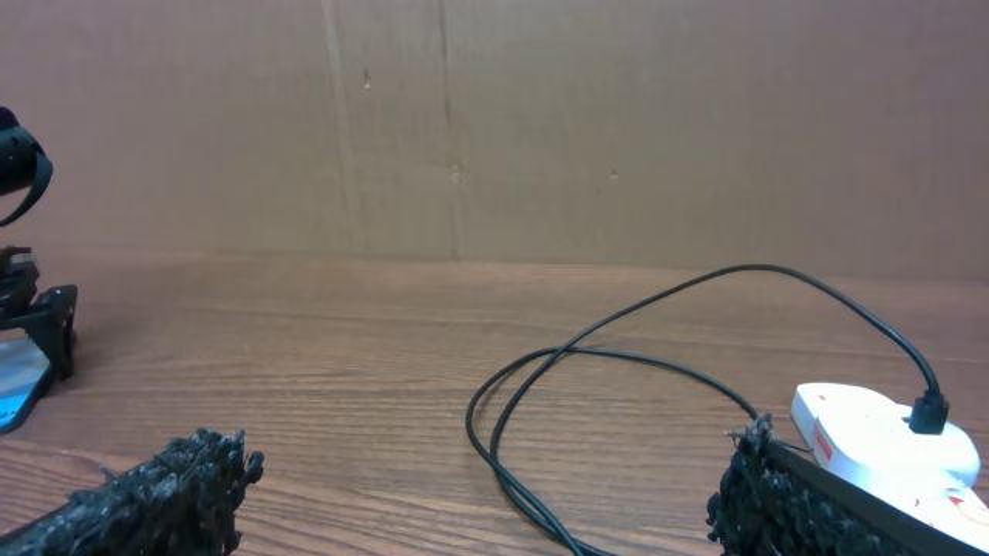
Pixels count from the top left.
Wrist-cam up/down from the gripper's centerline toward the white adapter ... down
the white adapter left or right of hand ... right
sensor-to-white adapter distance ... 252 millimetres
